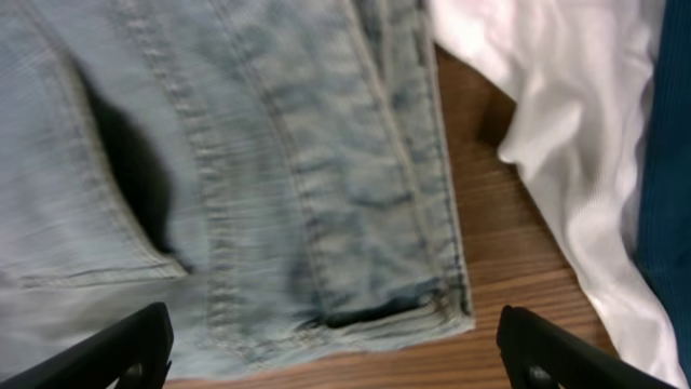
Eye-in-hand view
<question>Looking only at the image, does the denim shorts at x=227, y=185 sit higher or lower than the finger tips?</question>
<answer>Higher.</answer>
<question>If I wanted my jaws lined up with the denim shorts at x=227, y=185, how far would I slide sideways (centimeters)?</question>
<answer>4.7 cm left.</answer>
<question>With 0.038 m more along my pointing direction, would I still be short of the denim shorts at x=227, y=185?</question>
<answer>Yep.</answer>
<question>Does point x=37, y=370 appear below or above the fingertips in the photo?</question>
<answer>Below.</answer>
